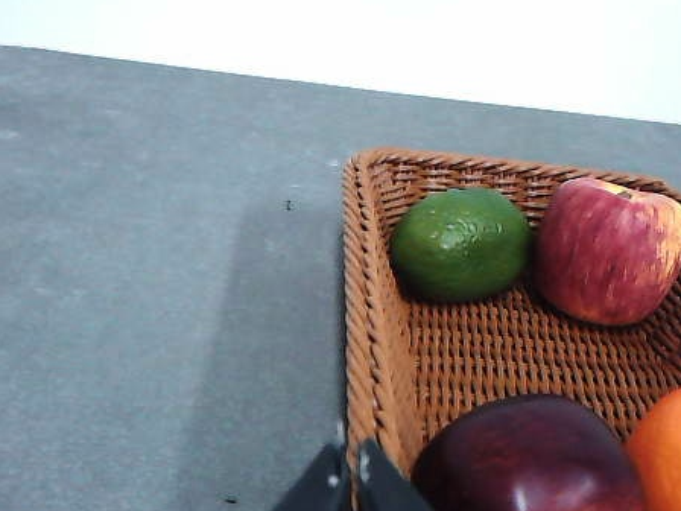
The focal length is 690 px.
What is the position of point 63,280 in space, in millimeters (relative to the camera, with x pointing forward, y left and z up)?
(365, 144, -13)

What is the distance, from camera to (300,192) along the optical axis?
1.613 ft

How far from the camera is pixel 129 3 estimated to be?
0.69m

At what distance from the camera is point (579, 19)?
0.69 m

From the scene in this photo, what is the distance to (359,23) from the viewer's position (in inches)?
27.31

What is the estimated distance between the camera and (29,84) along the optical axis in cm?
62.0

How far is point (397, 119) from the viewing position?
65.5cm

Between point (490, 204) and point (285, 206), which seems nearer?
point (490, 204)

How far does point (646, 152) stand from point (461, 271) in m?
0.40

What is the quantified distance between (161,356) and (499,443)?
0.18 metres

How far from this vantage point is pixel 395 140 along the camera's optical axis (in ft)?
1.99

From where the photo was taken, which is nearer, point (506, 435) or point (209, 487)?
point (506, 435)

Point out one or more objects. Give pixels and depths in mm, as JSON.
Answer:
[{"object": "dark red apple", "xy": [534, 487], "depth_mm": 185}, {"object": "green round fruit", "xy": [461, 244], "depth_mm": 332}]

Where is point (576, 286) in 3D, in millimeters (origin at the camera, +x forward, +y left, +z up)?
(337, -116, -15)

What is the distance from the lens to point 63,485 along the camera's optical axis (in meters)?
0.25

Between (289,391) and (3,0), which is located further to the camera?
(3,0)

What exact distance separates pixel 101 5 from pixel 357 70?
25.5cm

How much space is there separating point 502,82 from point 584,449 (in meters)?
0.58
